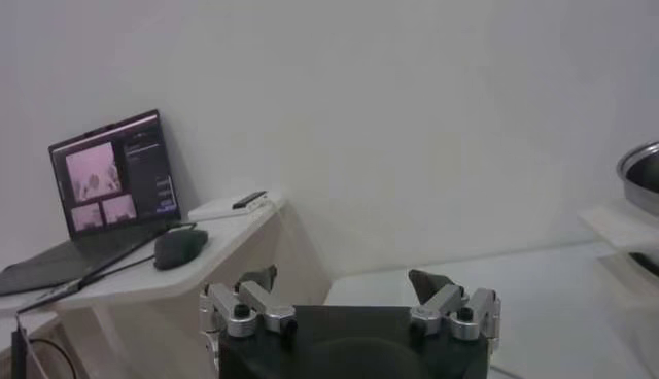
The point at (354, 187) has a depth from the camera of 26.7 inches.
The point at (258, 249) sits 30.7 inches from the camera.
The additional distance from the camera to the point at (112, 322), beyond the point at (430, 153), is 14.5 inches.
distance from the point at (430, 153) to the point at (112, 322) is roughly 40.0 inches
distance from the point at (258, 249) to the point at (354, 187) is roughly 10.8 inches
